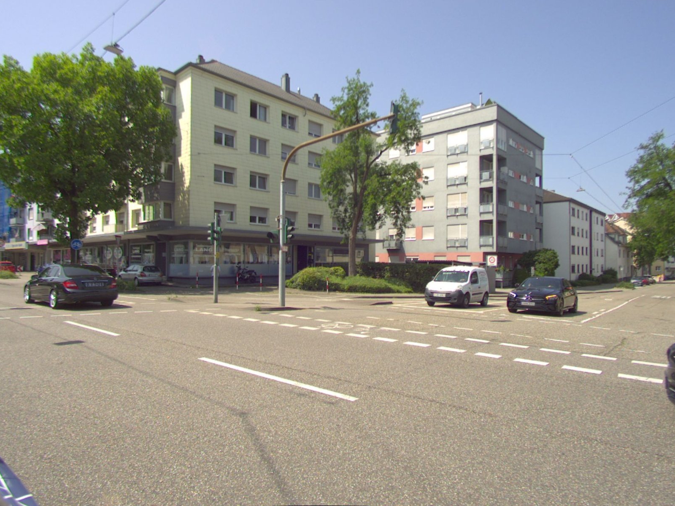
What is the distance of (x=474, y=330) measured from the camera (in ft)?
38.3

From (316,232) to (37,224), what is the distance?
41185 mm

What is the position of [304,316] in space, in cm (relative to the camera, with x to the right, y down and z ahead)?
(-115, 212, 1446)

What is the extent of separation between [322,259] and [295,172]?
8.72 meters

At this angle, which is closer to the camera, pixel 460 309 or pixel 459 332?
pixel 459 332

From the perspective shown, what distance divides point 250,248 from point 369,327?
23462 mm

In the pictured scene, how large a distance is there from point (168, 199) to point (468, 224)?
1329 inches

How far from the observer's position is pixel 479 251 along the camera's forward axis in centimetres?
4893

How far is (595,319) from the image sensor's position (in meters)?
17.5

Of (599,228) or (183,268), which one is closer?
(183,268)

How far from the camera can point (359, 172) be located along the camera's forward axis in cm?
3367

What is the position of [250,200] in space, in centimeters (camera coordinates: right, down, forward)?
(-703, -414, 3378)

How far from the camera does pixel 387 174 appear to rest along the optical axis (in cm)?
2929

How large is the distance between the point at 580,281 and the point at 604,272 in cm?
2075

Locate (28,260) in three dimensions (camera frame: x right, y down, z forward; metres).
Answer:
(-46.48, 1.08, 61.61)

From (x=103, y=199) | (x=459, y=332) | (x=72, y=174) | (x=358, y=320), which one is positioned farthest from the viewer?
(x=72, y=174)

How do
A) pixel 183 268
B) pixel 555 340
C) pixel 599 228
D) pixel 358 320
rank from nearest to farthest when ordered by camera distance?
pixel 555 340, pixel 358 320, pixel 183 268, pixel 599 228

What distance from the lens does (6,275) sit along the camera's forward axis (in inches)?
1677

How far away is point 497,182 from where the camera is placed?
48198mm

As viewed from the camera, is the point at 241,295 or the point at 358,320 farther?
the point at 241,295

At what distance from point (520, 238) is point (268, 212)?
3455 centimetres

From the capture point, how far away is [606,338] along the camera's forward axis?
35.9ft

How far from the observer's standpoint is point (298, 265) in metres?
39.8
